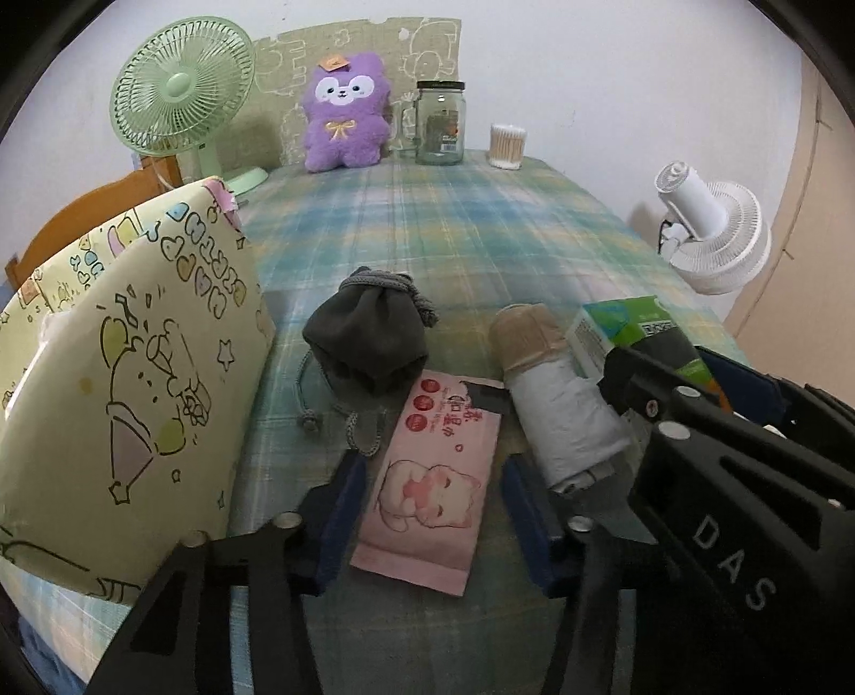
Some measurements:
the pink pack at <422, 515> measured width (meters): 0.039
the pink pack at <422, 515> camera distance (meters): 0.106
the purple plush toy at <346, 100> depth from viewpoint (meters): 0.349
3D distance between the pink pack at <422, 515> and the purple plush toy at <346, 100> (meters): 0.530
